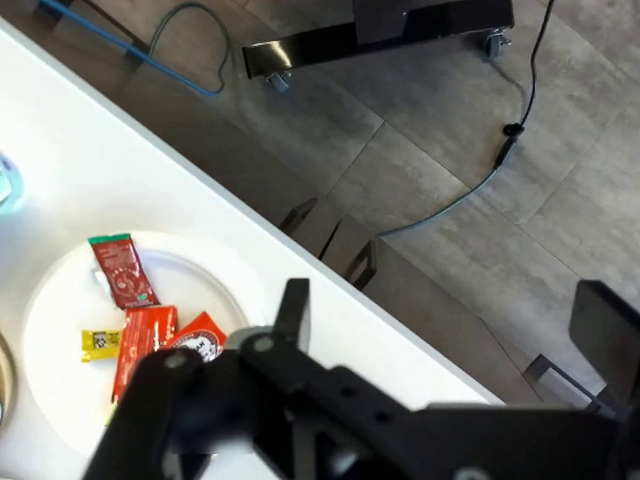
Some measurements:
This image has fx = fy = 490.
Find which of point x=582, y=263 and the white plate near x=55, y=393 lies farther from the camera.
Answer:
point x=582, y=263
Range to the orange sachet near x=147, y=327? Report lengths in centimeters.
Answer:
45 cm
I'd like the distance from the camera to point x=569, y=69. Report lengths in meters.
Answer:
1.18 m
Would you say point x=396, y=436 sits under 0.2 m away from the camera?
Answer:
yes
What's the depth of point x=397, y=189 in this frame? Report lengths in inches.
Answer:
50 in
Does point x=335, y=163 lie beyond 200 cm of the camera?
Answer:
no
